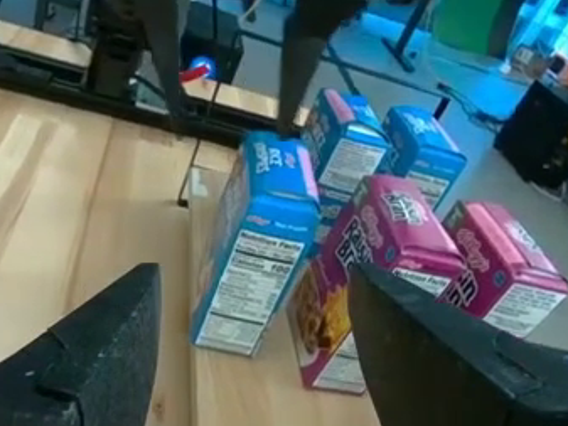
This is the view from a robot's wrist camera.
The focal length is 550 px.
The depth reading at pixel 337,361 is 33.9 centimeters.
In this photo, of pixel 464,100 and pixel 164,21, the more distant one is pixel 464,100.
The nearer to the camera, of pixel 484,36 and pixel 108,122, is pixel 108,122.
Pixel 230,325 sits 33.5 centimeters from the camera.
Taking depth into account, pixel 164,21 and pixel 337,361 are 21.9 centimeters apart.
